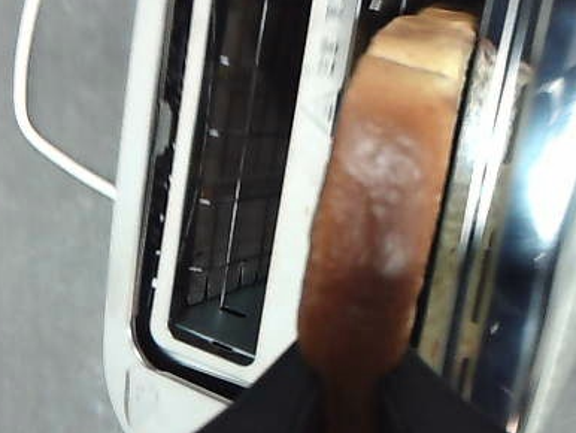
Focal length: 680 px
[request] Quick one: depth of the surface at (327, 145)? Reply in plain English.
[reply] Roughly 20.4 centimeters from the viewpoint.
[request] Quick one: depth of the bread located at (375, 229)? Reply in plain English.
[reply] Roughly 9.3 centimeters from the viewpoint.
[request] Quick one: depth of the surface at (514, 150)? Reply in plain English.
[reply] Roughly 17.3 centimeters from the viewpoint.
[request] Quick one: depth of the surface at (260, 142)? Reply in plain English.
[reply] Roughly 26.5 centimeters from the viewpoint.
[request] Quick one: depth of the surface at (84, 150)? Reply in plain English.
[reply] Roughly 51.0 centimeters from the viewpoint.
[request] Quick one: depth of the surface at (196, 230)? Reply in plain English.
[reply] Roughly 24.8 centimeters from the viewpoint.
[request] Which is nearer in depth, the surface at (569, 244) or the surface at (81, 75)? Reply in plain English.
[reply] the surface at (569, 244)
